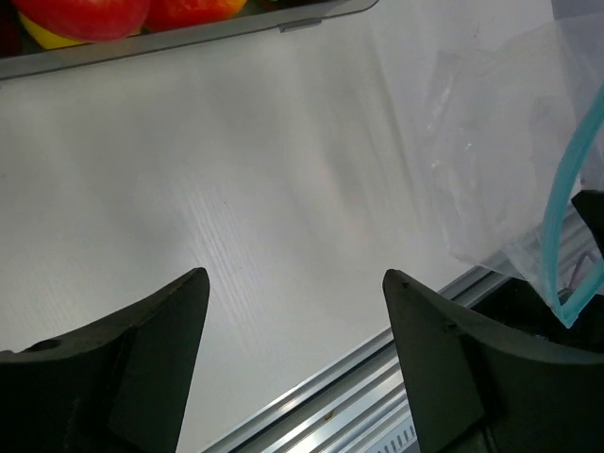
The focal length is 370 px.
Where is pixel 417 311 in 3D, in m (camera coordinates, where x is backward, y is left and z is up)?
(-0.110, -0.034, -0.025)

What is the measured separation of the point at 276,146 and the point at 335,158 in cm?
7.0

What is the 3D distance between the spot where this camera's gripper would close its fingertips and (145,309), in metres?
0.065

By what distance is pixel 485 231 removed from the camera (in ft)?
1.696

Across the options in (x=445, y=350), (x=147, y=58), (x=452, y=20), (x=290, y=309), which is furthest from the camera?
(x=452, y=20)

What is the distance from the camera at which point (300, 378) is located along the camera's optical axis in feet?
1.327

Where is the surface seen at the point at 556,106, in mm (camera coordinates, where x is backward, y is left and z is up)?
(-567, -394, 193)

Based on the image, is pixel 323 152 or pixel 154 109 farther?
pixel 323 152

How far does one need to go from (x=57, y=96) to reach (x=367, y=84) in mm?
300

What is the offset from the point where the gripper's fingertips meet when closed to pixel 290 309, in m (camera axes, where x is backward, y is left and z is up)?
(-0.243, 0.012, -0.065)

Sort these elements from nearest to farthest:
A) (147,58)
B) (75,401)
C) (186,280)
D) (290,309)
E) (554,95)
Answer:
(75,401), (186,280), (147,58), (290,309), (554,95)

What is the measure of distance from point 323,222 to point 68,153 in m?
0.243

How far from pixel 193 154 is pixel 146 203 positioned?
0.200 feet

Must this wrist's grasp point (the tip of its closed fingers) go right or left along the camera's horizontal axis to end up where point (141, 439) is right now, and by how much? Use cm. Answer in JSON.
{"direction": "left", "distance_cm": 3.6}

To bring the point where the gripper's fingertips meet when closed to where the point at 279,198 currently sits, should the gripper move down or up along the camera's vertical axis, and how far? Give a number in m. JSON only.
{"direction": "up", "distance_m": 0.051}

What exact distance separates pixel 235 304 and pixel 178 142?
0.533 ft

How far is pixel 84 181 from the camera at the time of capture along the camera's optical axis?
301 mm

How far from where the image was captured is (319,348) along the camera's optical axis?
412 mm

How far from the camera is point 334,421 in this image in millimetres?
429

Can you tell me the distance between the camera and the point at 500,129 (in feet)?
1.687

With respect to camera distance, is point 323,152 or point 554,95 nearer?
point 323,152

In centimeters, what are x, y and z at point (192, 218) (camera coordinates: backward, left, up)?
(-34.1, 10.2, 1.1)

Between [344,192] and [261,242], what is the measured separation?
0.359 ft

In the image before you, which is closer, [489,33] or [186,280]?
[186,280]

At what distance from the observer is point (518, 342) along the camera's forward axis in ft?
0.250

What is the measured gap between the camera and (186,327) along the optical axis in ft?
0.386

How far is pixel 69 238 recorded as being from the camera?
0.982 ft
